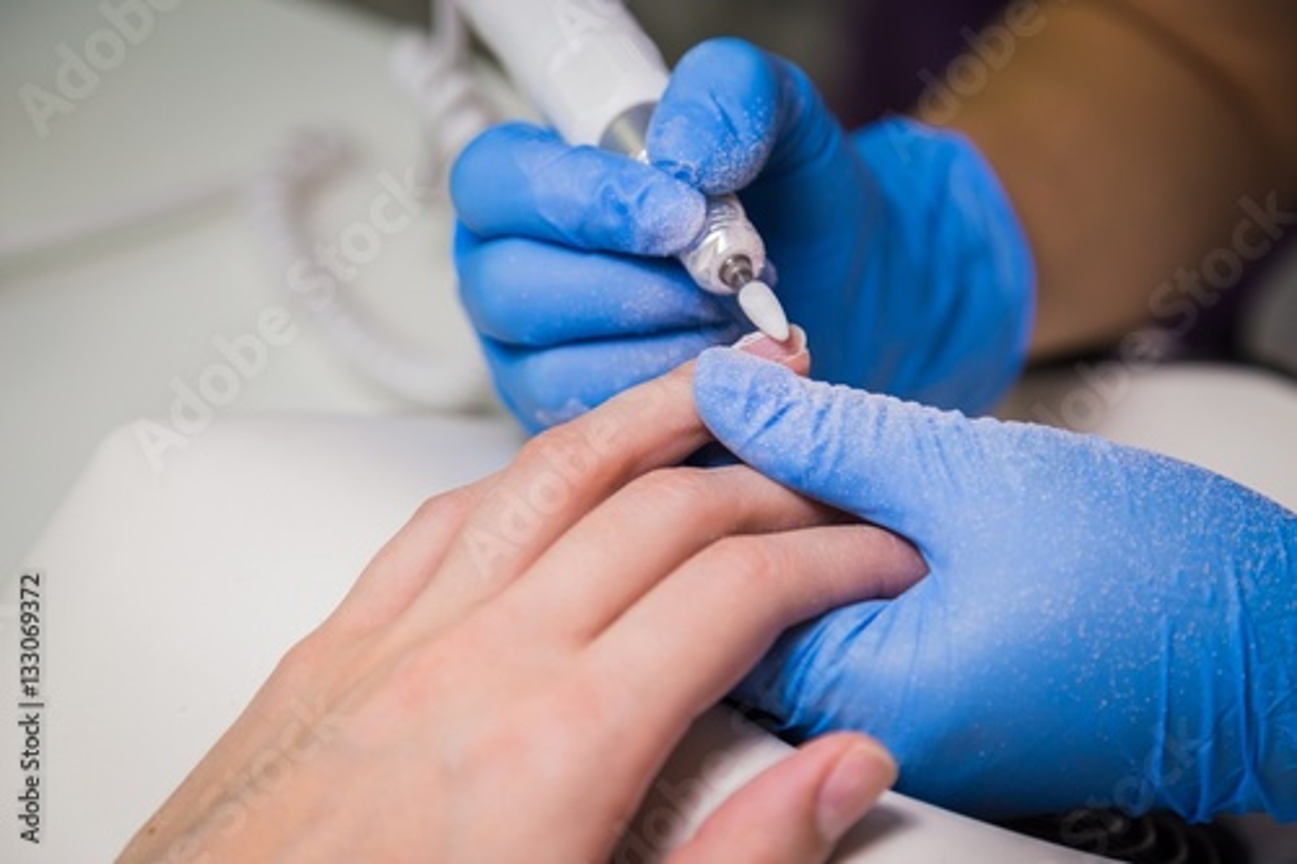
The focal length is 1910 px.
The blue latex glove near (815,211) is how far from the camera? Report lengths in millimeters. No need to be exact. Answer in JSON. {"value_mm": 431}
